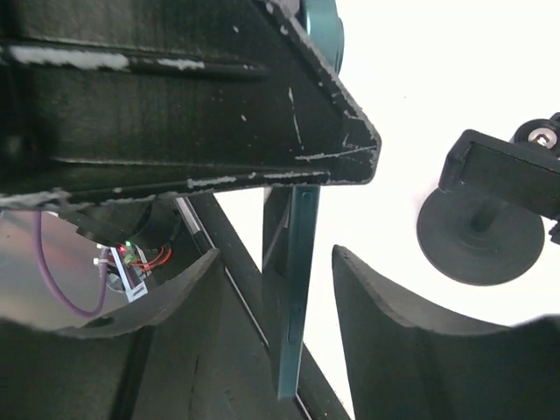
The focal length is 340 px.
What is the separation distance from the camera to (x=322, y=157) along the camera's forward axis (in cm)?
7.8

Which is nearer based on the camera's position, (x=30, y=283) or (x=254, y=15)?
(x=254, y=15)

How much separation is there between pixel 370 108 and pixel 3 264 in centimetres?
60.6

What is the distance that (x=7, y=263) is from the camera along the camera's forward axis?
0.535 metres

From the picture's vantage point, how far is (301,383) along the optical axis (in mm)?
350

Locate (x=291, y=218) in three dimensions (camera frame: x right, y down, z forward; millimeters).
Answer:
(3, 1, 96)

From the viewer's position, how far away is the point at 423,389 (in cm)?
6.0

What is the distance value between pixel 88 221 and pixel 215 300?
9.78 inches

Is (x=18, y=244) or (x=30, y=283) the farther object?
(x=18, y=244)

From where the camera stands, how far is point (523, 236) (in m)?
0.322

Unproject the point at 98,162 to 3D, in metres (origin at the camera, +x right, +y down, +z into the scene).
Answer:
(-0.034, -0.010, 0.064)

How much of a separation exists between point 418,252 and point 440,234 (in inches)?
1.13

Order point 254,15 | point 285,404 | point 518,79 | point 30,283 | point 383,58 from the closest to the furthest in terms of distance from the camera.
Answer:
point 254,15 < point 285,404 < point 518,79 < point 383,58 < point 30,283

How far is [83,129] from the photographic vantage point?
0.199 feet

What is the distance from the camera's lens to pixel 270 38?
0.063 meters

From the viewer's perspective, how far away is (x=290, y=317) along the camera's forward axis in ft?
0.367

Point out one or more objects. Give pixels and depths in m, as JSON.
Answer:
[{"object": "phone", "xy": [297, 290], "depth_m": 0.107}]

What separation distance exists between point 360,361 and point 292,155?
0.218ft
